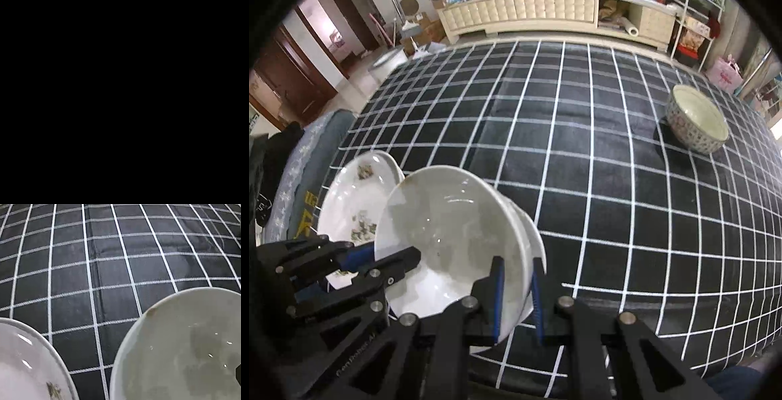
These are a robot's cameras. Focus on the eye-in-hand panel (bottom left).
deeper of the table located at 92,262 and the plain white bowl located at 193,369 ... table
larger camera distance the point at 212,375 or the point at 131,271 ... point at 131,271
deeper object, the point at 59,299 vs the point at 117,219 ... point at 117,219
